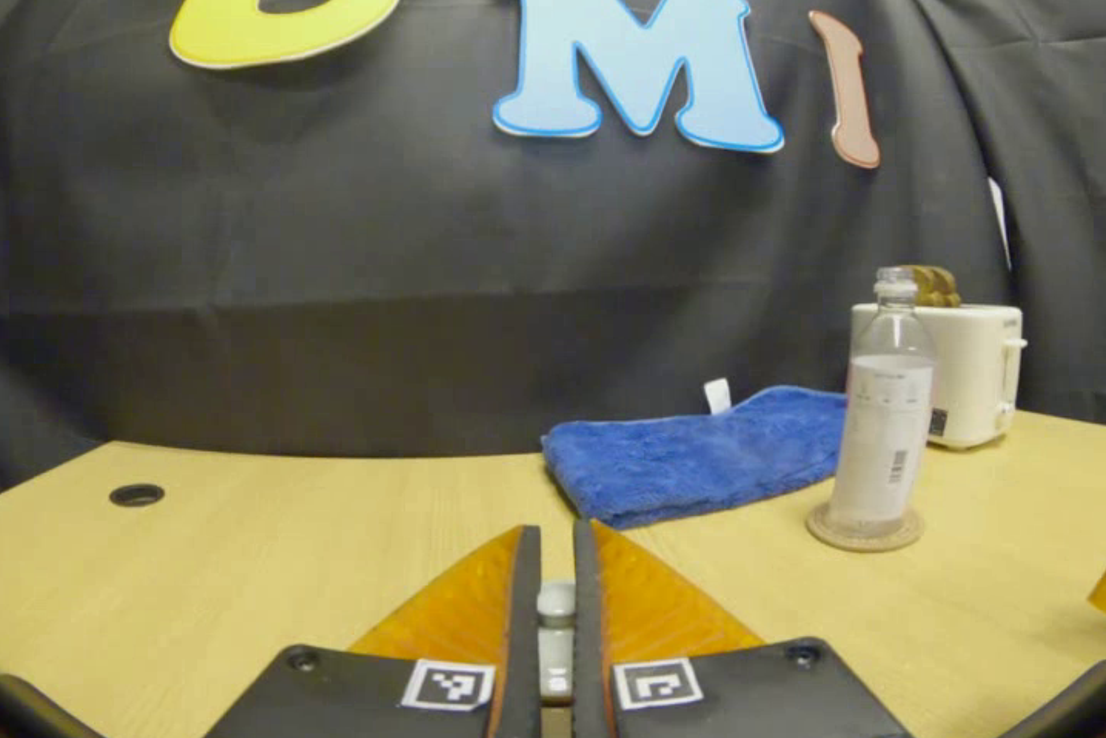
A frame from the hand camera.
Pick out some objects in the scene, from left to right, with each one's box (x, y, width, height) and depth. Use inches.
- blue towel: [542, 387, 304, 141]; 17.2 in
- brown letter I: [809, 11, 72, 158]; 23.3 in
- clear plastic bottle: [821, 267, 114, 275]; 9.6 in

